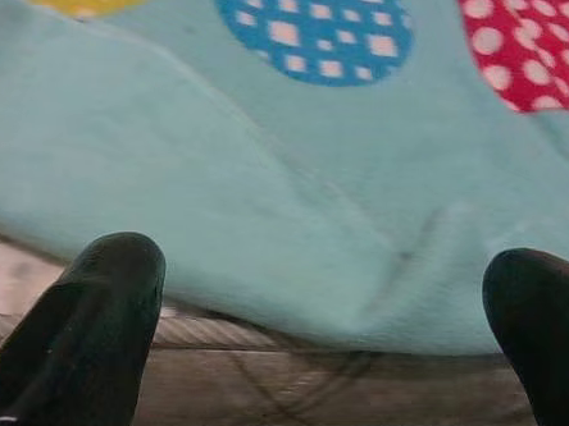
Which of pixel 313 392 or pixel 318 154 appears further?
pixel 318 154

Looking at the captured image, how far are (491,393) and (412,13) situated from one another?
0.247 meters

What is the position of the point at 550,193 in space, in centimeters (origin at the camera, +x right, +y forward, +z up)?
(15.0, 29.0, 1.1)

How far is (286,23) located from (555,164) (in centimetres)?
18.1

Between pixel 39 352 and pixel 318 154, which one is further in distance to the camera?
pixel 318 154

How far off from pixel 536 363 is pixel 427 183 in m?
0.193

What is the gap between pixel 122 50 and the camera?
10.53 inches

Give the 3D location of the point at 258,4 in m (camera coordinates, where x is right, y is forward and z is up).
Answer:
(-0.016, 0.316, 0.125)

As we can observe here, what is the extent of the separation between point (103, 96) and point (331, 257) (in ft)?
0.429

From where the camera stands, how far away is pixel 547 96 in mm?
337

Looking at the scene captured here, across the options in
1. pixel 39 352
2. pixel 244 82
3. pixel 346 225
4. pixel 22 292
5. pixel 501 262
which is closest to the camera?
pixel 39 352

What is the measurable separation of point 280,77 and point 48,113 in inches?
4.74

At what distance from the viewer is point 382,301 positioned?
21.8 cm

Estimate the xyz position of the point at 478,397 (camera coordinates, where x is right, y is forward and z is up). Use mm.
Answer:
(93, 244, -89)

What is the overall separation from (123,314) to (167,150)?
0.562 feet

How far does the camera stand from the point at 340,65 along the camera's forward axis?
305 millimetres

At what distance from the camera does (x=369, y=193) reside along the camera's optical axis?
255mm

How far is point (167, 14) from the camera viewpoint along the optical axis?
0.292m

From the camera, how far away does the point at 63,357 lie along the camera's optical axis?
0.202ft

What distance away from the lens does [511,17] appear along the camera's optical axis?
363mm

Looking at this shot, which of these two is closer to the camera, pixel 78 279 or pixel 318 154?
pixel 78 279

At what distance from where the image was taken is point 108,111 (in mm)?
243

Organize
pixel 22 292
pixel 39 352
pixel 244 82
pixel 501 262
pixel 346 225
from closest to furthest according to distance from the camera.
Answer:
pixel 39 352
pixel 501 262
pixel 22 292
pixel 346 225
pixel 244 82
